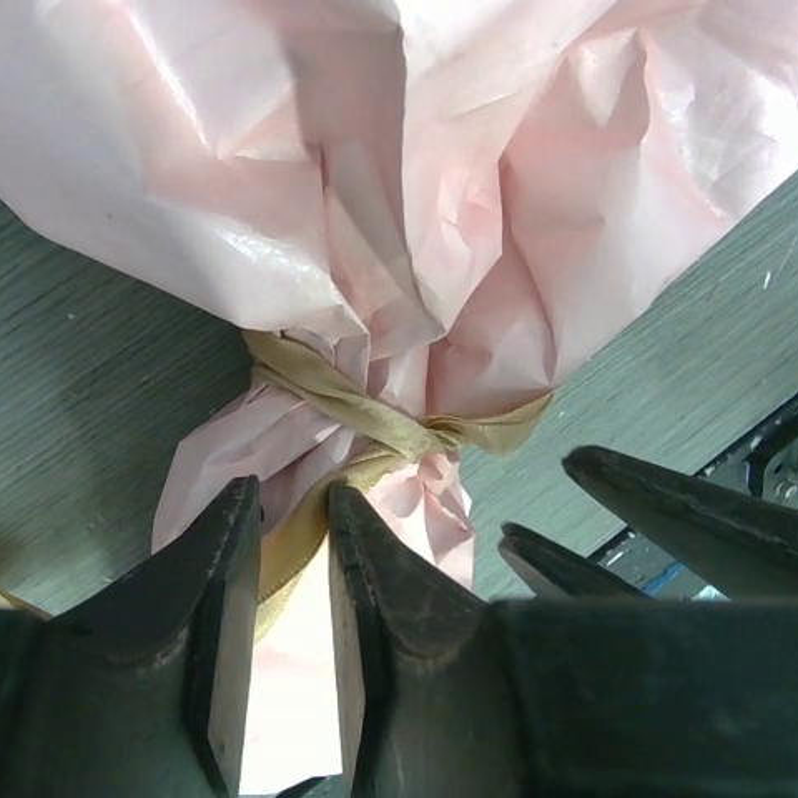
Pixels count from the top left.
The forward offset of the tan ribbon at pixel (290, 366) from the gripper's fingertips along the approach axis is 2 cm.
